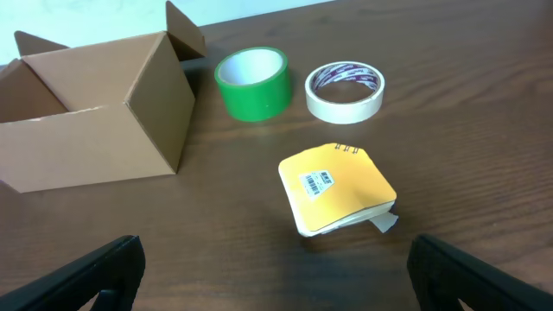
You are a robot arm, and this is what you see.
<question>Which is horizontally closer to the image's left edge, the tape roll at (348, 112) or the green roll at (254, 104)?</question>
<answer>the green roll</answer>
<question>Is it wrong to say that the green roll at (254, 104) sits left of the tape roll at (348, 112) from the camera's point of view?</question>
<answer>no</answer>
